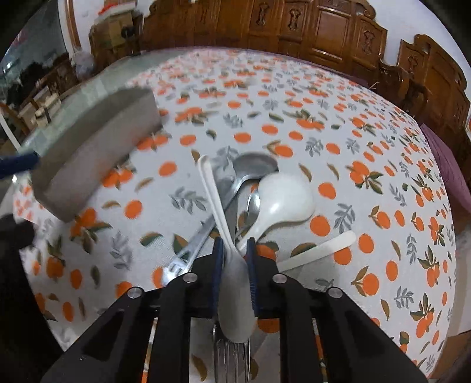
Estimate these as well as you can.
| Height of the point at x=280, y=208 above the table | 18 mm |
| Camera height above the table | 140 mm |
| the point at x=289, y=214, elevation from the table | 16 mm |
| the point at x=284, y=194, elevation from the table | 19 mm |
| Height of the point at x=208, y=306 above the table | 64 mm |
